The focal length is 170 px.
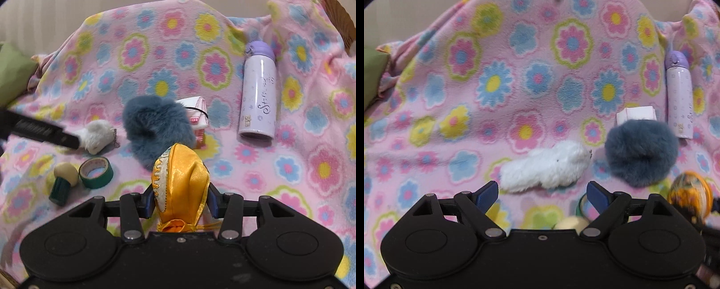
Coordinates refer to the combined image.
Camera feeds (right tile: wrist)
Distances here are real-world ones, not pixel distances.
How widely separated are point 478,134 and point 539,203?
14.0cm

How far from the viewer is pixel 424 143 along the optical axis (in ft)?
0.719

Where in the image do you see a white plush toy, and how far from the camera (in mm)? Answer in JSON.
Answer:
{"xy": [546, 167], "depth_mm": 186}

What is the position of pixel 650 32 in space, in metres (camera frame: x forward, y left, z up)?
(0.210, -0.204, 0.214)

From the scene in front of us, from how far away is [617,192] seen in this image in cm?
10.2

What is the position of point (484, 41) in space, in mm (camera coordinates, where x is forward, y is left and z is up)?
(211, 92, 162)

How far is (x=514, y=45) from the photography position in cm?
22.2

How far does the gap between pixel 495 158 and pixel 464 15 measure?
235 mm

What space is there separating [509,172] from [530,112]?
0.103m

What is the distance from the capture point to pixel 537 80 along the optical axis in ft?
0.781

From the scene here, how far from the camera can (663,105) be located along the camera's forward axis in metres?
0.274

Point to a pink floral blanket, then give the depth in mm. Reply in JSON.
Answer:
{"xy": [497, 89], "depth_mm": 237}

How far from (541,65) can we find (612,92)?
0.128 meters

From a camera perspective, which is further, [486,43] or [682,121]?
[682,121]

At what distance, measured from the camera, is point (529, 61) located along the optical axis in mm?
230

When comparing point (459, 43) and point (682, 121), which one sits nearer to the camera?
point (459, 43)

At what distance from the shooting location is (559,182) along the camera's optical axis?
0.619ft

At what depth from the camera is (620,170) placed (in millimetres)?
207

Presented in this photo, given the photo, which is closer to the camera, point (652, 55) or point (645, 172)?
point (645, 172)
